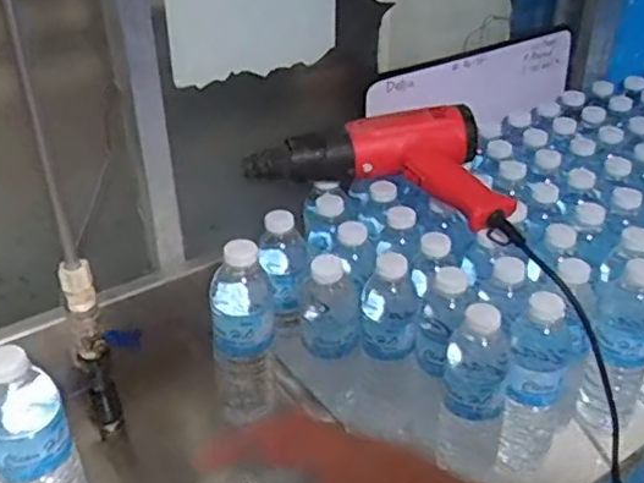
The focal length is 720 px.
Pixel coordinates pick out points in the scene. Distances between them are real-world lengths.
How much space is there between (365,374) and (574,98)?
1.804 feet

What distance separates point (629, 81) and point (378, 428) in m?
0.68

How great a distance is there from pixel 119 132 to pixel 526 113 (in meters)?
0.57

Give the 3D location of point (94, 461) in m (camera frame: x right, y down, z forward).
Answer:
(-0.229, 0.222, 0.737)

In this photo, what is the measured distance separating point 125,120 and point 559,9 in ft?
2.82

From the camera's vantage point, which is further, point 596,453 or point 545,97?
point 545,97

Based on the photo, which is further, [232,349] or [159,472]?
[159,472]

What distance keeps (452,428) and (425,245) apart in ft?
0.63

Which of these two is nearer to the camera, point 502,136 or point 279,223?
point 279,223

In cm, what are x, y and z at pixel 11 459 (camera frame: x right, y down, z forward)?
(-23.8, 16.7, 56.2)

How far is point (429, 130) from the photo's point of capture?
0.82 meters

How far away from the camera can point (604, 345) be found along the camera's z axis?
715 mm

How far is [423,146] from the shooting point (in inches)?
31.84

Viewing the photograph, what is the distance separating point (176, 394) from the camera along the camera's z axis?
82.0 cm

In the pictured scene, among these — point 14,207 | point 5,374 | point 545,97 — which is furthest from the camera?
point 545,97

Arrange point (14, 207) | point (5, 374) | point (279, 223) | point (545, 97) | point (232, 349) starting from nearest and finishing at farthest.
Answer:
point (5, 374) → point (232, 349) → point (279, 223) → point (14, 207) → point (545, 97)

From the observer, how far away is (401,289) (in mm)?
747

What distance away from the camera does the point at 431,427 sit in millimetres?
770

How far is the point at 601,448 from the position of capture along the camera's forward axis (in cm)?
76.4

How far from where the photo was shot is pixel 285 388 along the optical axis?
0.81 metres

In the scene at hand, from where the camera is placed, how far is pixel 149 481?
789 mm

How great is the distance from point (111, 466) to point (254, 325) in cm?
22.3

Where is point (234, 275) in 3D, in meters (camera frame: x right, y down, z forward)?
(-0.082, 0.032, 0.678)
